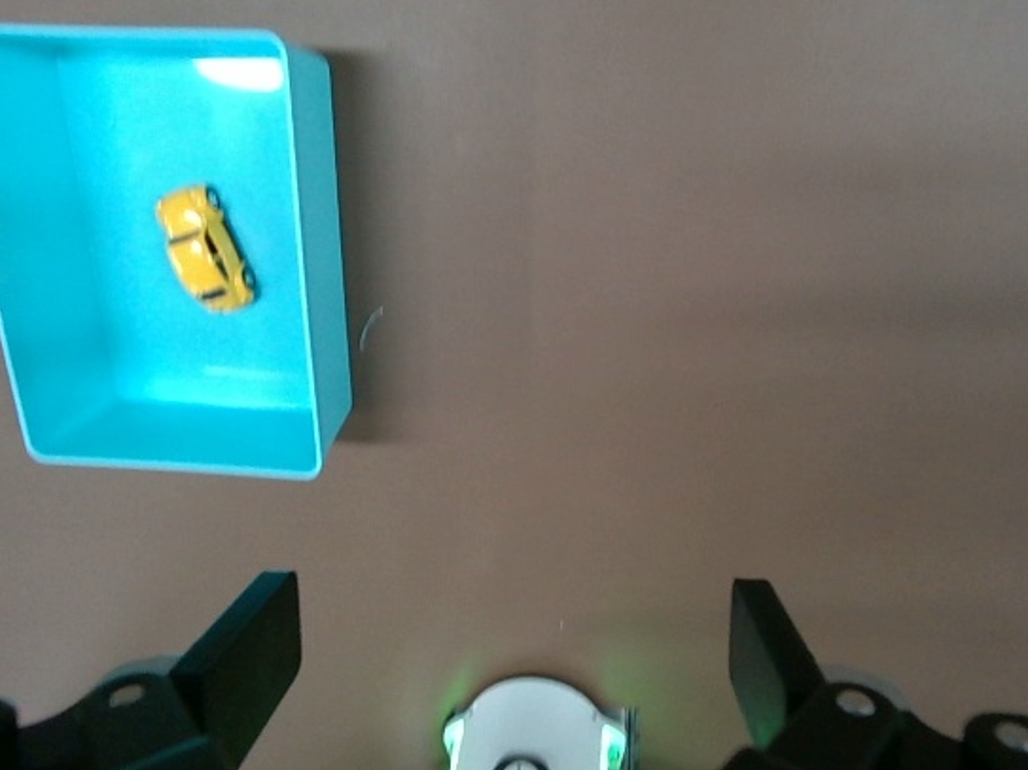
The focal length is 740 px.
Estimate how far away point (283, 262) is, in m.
0.62
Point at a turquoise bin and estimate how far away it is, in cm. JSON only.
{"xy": [315, 260], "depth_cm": 54.3}
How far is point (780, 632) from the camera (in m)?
0.13
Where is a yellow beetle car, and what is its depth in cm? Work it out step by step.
Location: (205, 250)
Endpoints: (178, 192), (229, 312)
Span in pixels = √((229 - 178)² + (312 - 192)²) = 130 px
Physical span ≈ 10.3 cm
Distance from the camera = focal length × physical span / span in pixels = 740 × 10.3 / 130 = 58.6 cm
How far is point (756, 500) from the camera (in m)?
0.66
